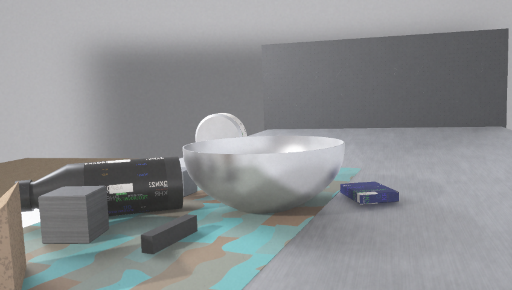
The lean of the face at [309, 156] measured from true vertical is 2 deg.
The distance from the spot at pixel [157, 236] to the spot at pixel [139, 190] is 10 cm.
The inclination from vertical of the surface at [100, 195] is 0 deg.
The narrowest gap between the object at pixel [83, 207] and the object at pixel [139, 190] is 1 cm.
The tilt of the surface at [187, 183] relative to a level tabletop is 90 deg.
